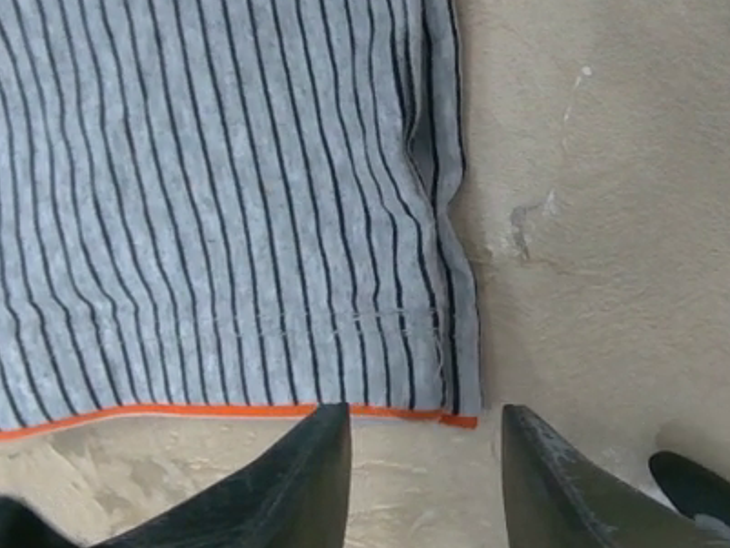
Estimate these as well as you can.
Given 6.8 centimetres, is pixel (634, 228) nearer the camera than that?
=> No.
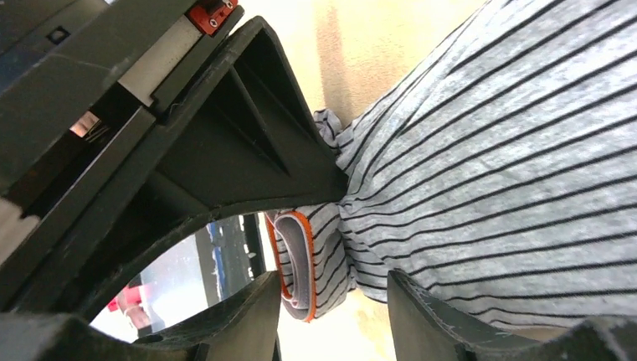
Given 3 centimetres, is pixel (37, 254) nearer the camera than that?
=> No.
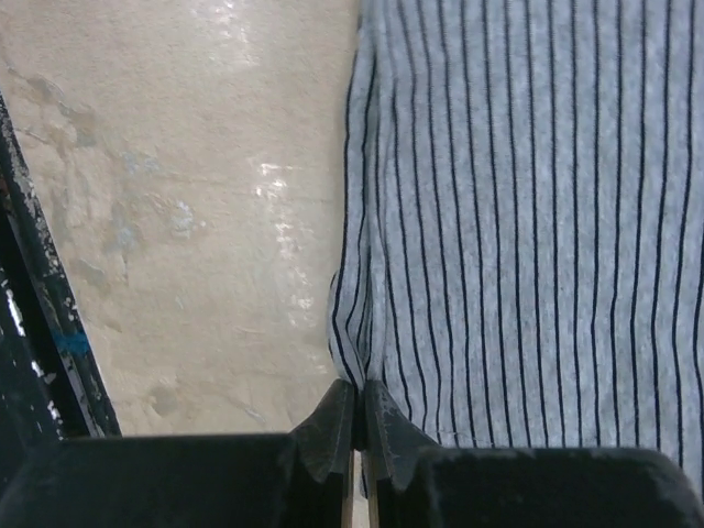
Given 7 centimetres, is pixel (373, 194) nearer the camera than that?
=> No.
